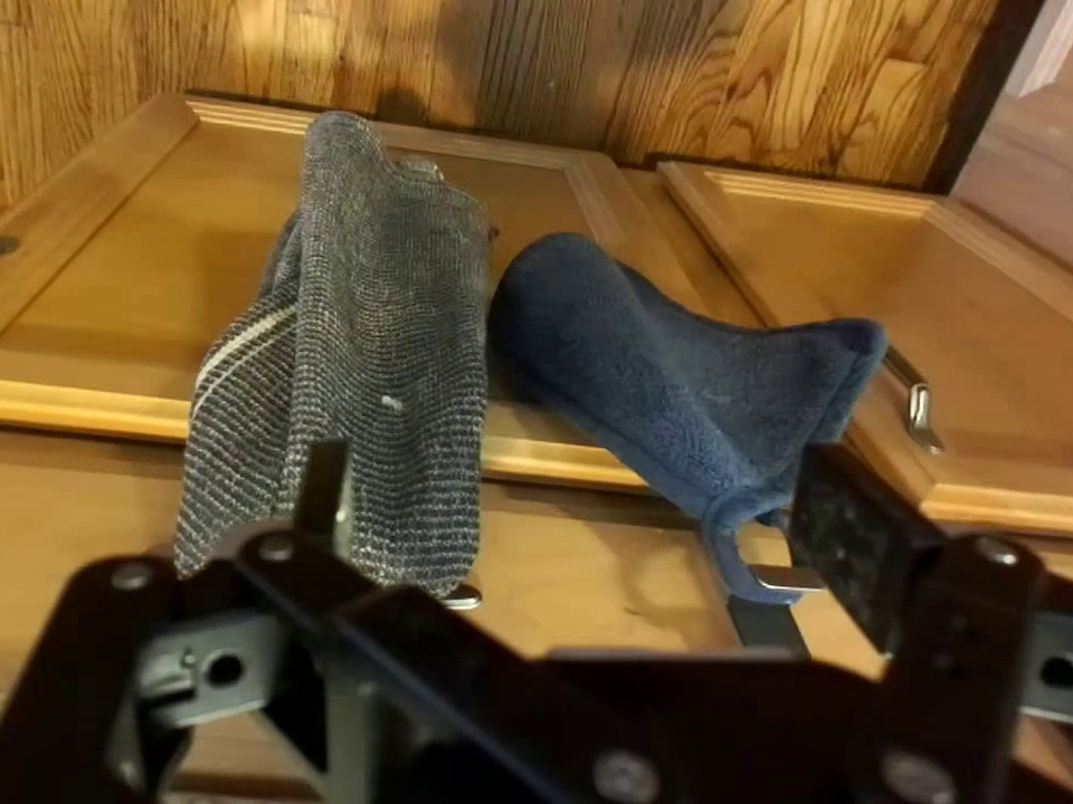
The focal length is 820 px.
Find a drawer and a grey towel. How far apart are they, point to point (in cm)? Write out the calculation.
Drawer: pixel (1012, 338), depth ≈ 61.2 cm
Grey towel: pixel (345, 361), depth ≈ 33.3 cm
Difference across the image ≈ 47.2 cm
Depth difference = 61.2 − 33.3 = 27.9 cm
Total distance = √(difference across the image² + depth difference²) = √(47.2² + 27.9²) = 54.8 cm
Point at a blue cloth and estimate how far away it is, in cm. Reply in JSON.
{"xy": [604, 364], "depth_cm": 38.4}
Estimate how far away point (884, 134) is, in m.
1.009
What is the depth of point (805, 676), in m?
0.093
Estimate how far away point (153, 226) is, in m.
0.578
